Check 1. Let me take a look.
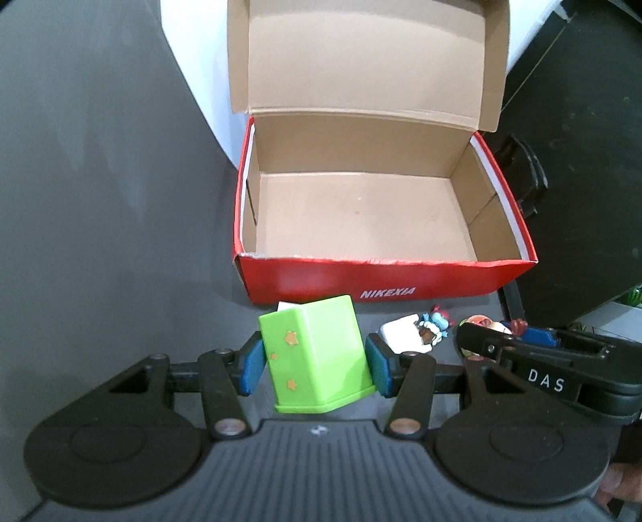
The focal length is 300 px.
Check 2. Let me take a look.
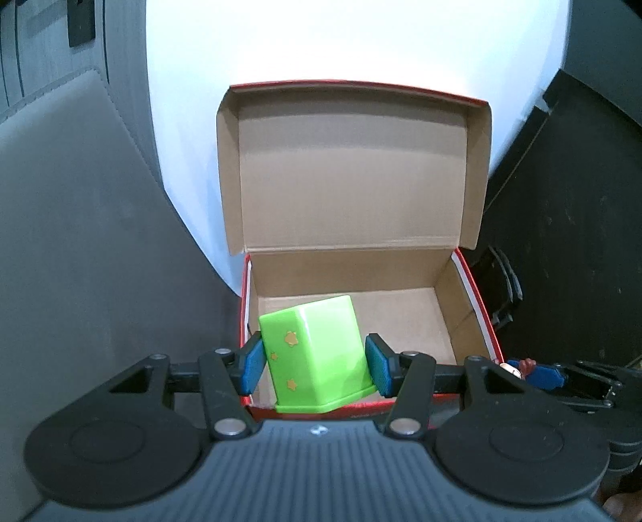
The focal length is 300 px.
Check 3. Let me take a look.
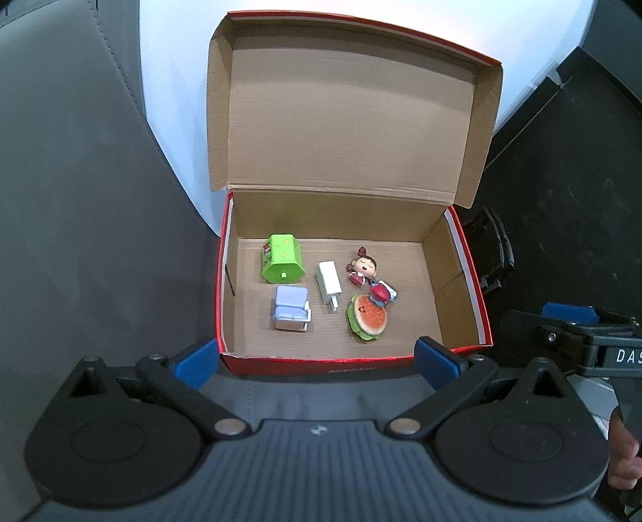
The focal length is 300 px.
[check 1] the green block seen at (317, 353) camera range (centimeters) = 13
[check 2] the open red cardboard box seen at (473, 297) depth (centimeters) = 38
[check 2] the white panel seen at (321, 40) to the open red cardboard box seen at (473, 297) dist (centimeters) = 40
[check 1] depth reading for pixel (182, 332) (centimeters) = 30
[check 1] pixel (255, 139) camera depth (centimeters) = 38
